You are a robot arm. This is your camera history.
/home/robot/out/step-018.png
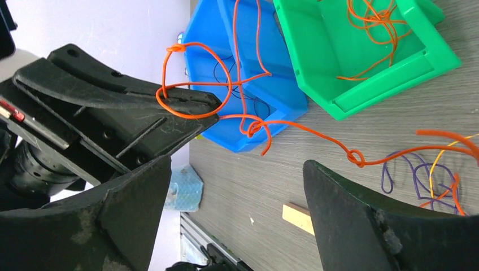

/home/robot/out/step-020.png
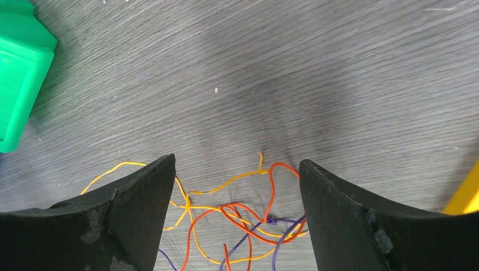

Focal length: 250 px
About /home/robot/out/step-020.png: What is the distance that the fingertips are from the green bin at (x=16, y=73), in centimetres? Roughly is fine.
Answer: Roughly 17 cm
